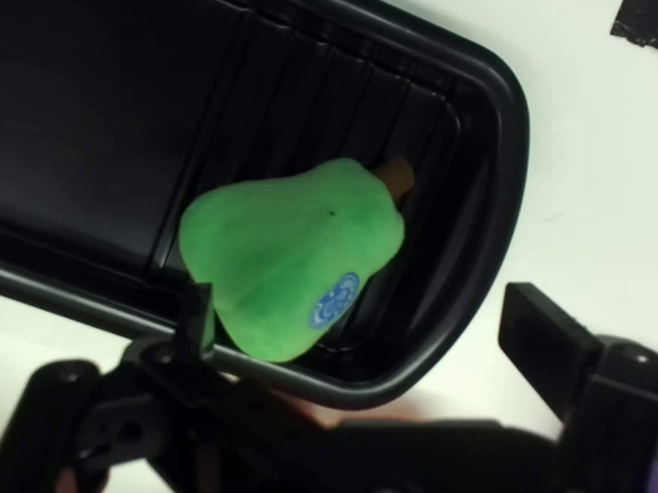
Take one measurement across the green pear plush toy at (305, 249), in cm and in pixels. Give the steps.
Actual size ≈ 5.8 cm
Endpoints: (288, 177), (325, 331)
Size in the image = √((325 - 288)² + (331 - 177)²) = 158 px
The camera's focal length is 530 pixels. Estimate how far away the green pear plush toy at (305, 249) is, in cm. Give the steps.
Distance from the camera = focal length · actual size / size in the image = 530 · 5.8 / 158 = 19.5 cm
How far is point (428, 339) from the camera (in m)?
0.222
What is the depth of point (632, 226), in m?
0.250
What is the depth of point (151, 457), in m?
0.117
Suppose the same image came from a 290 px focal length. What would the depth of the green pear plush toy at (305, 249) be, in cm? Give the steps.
Distance from the camera = focal length · actual size / size in the image = 290 · 5.8 / 158 = 10.6 cm
